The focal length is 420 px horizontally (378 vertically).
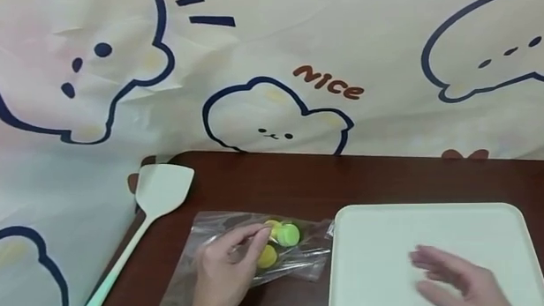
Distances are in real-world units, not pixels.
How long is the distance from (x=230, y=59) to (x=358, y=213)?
12.75 inches

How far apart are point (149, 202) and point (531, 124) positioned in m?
0.649

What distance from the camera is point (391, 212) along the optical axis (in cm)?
64.6

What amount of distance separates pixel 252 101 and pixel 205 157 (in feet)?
0.742

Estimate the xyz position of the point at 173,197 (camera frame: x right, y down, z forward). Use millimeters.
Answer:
(-152, 80, 740)

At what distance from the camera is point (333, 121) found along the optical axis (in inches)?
27.10

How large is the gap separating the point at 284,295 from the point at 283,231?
0.327ft

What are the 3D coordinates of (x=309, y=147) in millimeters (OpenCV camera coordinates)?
(69, -12, 785)

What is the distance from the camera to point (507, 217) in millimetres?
595

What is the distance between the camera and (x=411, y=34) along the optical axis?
507 mm

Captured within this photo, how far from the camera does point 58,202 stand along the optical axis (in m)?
0.593

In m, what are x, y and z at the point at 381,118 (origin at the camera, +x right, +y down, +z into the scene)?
(0.177, -0.063, 0.672)

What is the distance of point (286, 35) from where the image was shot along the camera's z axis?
1.876 ft

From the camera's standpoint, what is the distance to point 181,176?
0.749 metres

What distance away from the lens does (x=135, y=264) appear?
69.5cm

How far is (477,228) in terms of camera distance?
0.592 metres
